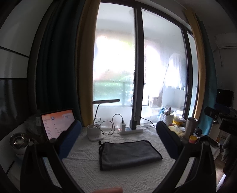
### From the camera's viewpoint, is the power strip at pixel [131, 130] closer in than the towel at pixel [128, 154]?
no

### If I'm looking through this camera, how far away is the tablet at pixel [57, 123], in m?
0.44 m

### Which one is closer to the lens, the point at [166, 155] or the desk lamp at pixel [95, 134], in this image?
the point at [166, 155]

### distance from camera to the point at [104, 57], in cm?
72 cm

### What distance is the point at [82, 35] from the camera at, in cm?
49 cm

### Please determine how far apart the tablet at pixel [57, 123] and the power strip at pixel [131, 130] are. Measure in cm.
51 cm

